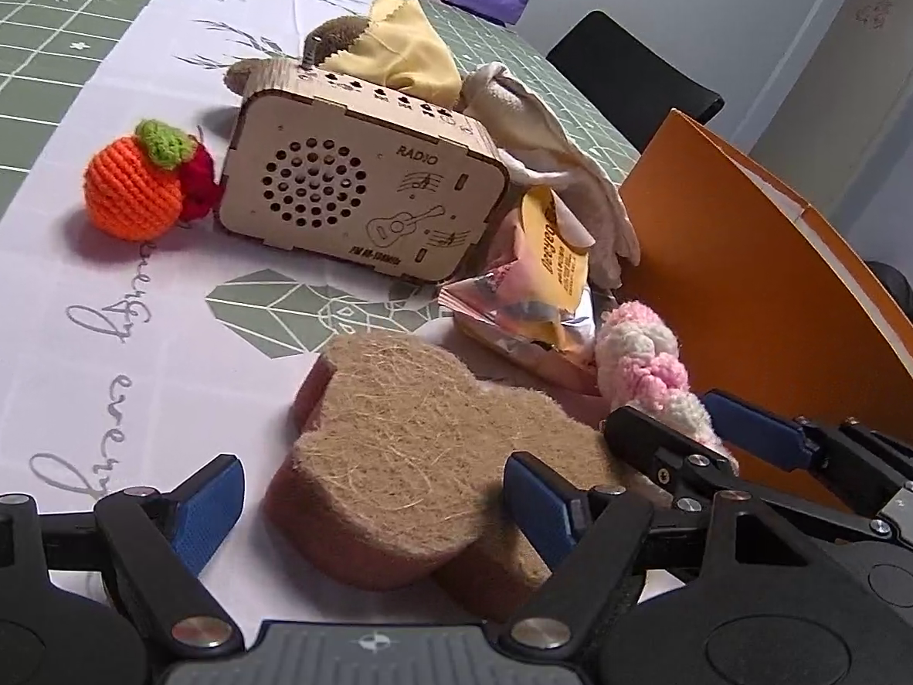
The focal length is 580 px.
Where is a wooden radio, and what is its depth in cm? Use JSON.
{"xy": [362, 182], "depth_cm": 23.0}
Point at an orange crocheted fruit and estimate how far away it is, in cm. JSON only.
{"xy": [130, 190], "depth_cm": 19.5}
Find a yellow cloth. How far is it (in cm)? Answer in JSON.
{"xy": [402, 43], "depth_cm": 24.3}
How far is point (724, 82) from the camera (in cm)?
120.7
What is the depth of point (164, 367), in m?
0.186
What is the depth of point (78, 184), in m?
0.232
